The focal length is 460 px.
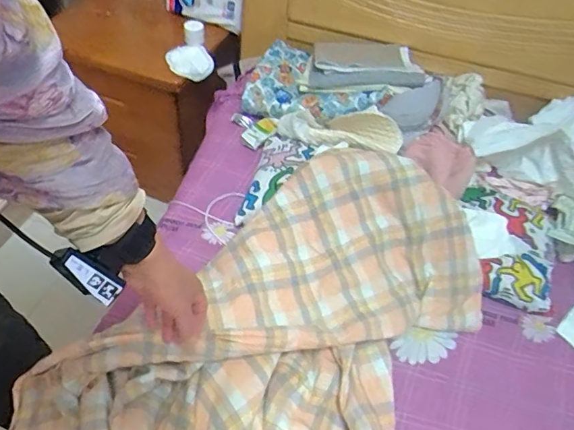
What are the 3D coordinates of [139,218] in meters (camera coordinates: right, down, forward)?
(-0.148, 0.003, 0.461)

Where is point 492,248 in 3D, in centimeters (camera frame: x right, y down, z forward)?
(37.1, 6.1, 83.0)

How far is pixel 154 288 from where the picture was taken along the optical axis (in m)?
0.505

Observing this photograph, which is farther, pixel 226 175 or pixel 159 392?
pixel 226 175

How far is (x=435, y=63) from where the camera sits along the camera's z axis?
44.18 inches

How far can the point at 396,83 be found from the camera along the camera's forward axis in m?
0.978

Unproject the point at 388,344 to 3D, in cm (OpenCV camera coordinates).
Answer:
(16.7, 21.2, 75.3)

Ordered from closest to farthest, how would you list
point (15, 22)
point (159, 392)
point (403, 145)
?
point (15, 22) → point (159, 392) → point (403, 145)

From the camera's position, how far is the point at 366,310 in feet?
2.451

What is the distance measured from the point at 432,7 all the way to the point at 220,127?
544mm

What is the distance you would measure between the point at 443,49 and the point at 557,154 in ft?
1.197

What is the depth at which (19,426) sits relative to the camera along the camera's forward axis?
62.2cm

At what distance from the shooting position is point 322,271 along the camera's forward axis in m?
0.779

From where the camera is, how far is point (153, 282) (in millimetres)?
500

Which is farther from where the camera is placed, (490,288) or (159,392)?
(490,288)

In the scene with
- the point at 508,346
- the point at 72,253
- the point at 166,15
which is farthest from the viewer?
the point at 166,15

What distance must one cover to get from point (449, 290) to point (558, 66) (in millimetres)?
590

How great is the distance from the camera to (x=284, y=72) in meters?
1.111

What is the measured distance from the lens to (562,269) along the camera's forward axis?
2.979ft

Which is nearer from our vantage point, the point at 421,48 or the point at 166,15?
the point at 421,48

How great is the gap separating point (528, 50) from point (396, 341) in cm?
71.4

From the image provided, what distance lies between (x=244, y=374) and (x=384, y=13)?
0.874 metres

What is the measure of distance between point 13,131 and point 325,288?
53.8 centimetres
